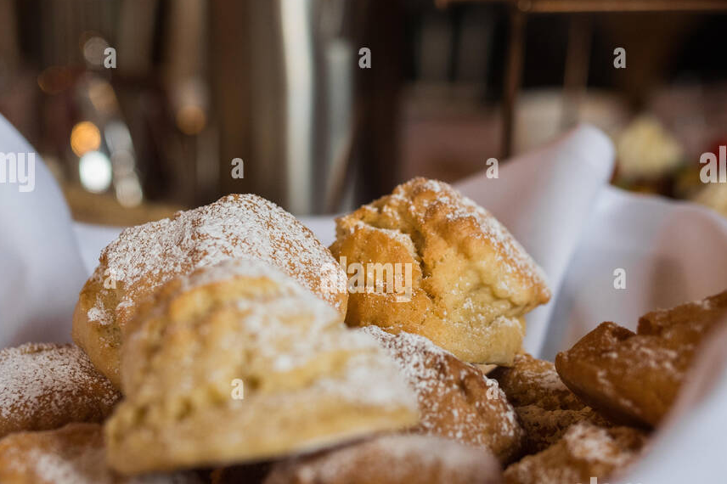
Tell me the width of the scone seen at 247,375 in the real world. Use a full sentence.
The scone seen at 247,375 has a width of 59 mm.
Say the depth of the scone seen at 247,375. Use a full sentence.
The z-distance from the camera to the scone seen at 247,375 is 319 mm.
